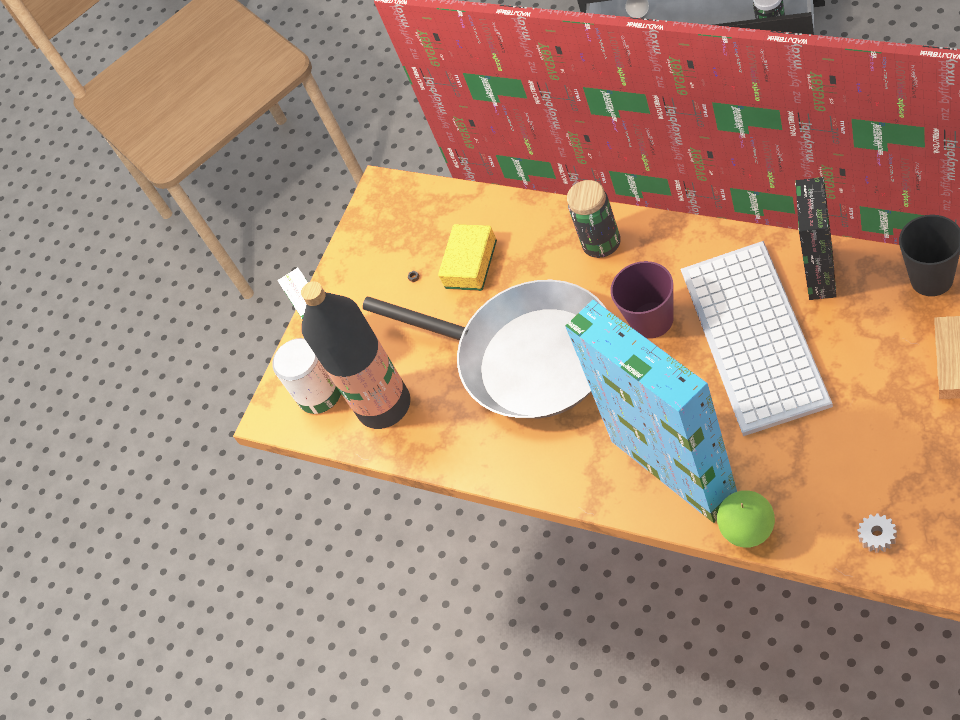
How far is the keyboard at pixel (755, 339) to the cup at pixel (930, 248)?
0.28 m
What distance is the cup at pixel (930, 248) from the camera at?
2.15 m
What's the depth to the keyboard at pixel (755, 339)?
2.17 m
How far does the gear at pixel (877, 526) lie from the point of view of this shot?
1.97 m
